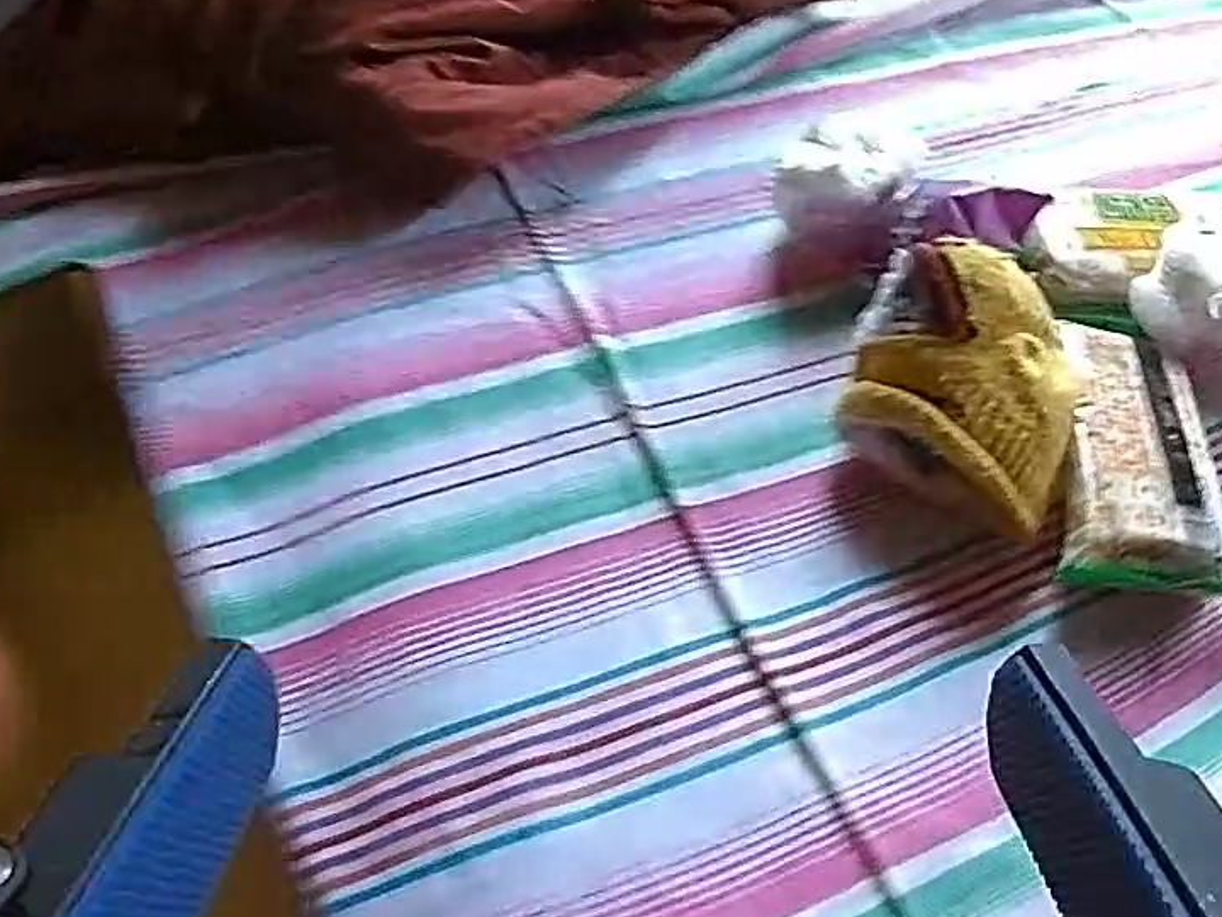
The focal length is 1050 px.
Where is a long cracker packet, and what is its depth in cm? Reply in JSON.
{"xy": [1148, 522], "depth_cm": 24.7}
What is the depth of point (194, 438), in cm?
30.2
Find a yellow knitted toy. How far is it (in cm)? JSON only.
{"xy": [959, 367], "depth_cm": 26.3}
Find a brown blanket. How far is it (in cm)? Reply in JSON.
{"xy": [423, 53], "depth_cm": 37.4}
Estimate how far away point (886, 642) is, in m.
0.249
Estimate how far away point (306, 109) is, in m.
0.369
